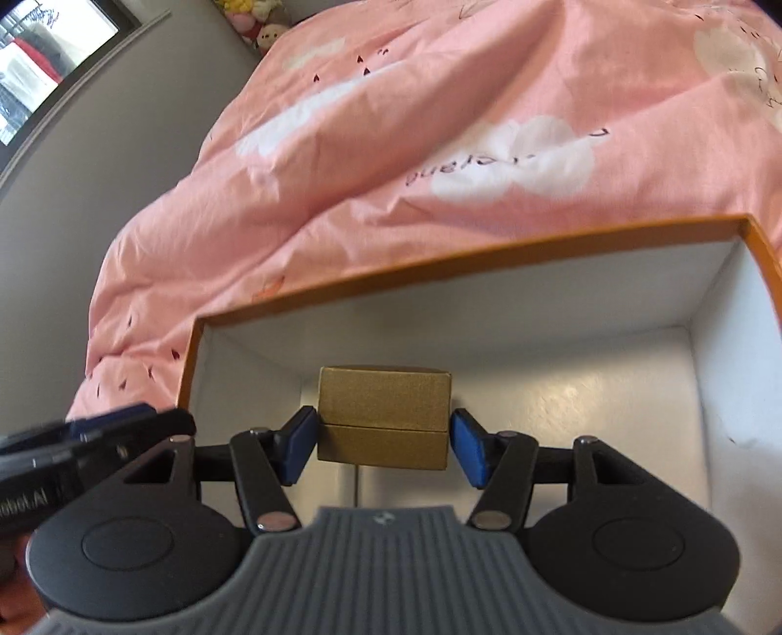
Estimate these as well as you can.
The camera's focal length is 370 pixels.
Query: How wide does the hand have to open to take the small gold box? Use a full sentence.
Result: A grasp on the small gold box requires a jaw opening of about 0.049 m.
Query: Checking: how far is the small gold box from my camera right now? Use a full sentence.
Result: From the viewpoint of this photo, the small gold box is 0.133 m away.
